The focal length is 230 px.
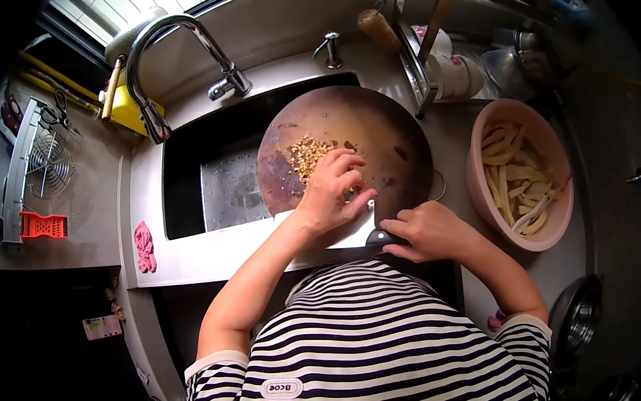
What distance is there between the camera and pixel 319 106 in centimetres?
49.3

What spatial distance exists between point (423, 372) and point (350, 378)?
0.069 m

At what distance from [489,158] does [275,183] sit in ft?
1.513

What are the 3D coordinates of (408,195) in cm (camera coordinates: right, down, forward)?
(17.7, -1.2, 43.8)

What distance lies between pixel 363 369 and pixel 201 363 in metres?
0.186

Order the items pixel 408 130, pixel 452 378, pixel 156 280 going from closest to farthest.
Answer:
1. pixel 452 378
2. pixel 408 130
3. pixel 156 280

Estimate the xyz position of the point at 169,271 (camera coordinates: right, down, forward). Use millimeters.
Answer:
(-424, 187, 519)

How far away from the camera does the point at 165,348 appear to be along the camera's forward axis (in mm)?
546

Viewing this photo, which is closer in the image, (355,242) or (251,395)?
(251,395)

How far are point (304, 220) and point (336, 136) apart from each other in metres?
0.231

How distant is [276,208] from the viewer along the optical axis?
1.540 feet

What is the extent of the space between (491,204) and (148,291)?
0.981m

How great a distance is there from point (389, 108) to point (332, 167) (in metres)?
0.258

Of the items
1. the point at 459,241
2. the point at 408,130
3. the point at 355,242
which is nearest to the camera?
the point at 459,241

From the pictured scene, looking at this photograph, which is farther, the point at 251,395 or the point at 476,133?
the point at 476,133

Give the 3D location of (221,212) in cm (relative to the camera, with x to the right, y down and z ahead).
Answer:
(-35.2, 3.8, 76.1)

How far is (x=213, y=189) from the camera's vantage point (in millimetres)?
783

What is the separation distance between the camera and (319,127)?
483mm

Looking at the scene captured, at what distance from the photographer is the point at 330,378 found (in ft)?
0.516

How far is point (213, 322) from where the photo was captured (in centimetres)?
25.7

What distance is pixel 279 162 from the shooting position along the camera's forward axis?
48.3 centimetres

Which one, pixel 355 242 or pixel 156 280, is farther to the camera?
pixel 156 280

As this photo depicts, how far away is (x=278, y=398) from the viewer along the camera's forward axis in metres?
0.140
